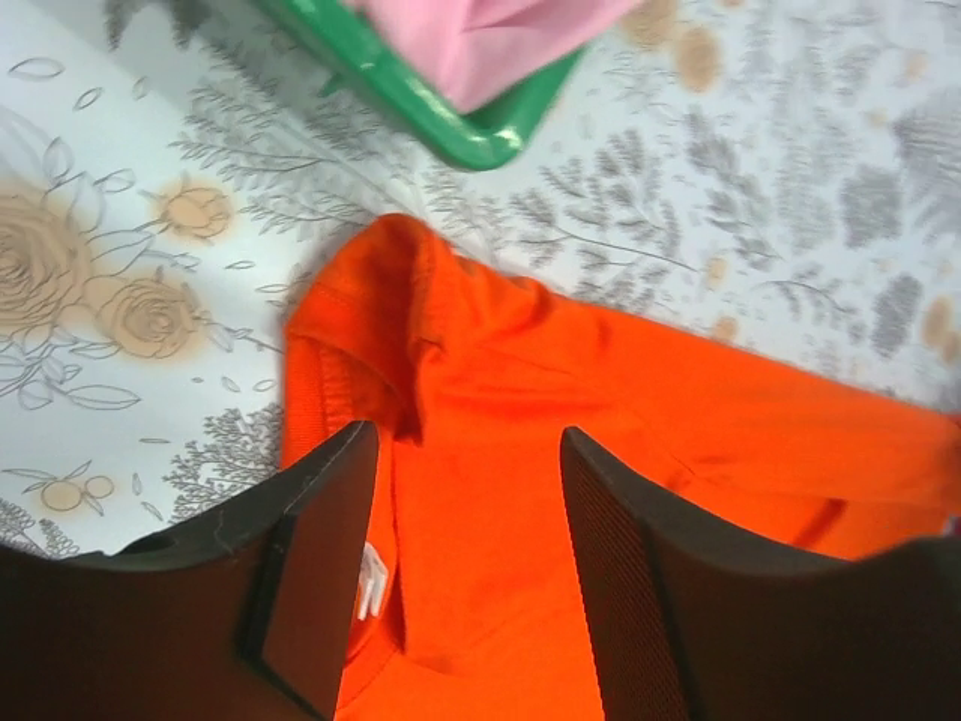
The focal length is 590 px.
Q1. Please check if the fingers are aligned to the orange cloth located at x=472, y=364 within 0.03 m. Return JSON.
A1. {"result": false}

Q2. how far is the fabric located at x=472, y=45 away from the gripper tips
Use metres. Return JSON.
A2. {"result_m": 0.117}

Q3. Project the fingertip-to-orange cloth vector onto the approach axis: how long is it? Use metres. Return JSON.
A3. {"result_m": 0.061}

